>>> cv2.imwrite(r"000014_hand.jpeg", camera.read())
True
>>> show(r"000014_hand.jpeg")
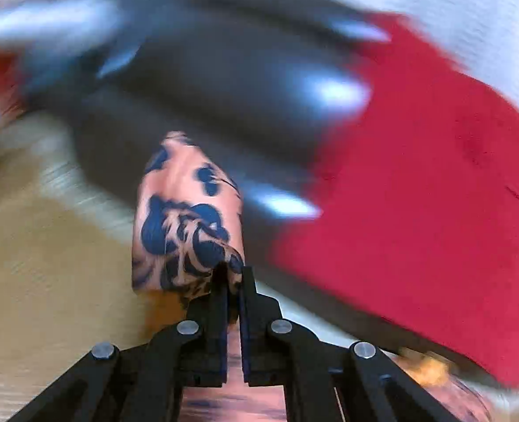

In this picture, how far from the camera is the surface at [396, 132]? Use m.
Approx. 0.419 m

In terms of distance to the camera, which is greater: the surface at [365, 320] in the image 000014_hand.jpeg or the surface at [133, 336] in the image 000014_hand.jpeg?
The surface at [365, 320] in the image 000014_hand.jpeg

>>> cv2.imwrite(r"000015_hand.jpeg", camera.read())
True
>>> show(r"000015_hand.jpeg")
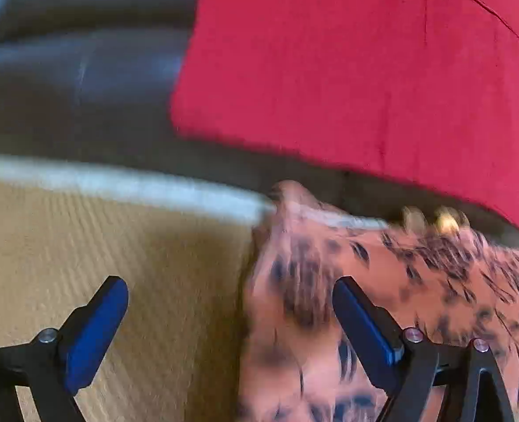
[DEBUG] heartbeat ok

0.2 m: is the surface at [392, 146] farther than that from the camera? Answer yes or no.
Yes

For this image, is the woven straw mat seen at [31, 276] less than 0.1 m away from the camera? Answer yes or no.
No

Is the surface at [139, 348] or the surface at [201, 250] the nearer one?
The surface at [139, 348]

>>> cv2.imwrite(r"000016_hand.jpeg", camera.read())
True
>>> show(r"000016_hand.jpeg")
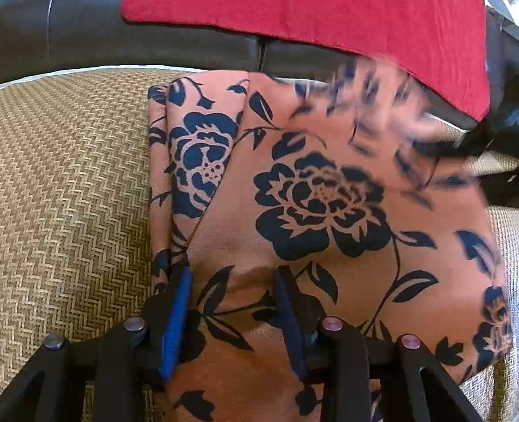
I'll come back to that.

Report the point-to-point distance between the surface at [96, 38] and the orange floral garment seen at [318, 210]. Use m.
Approx. 0.485 m

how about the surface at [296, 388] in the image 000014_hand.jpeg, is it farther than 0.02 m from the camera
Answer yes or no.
Yes

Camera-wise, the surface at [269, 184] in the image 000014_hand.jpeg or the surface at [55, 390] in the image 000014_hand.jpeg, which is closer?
The surface at [55, 390] in the image 000014_hand.jpeg

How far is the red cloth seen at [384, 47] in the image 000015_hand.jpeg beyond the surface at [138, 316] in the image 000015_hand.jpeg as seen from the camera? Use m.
Approx. 0.096 m

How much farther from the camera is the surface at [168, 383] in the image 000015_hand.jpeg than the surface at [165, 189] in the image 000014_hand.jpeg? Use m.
0.041 m

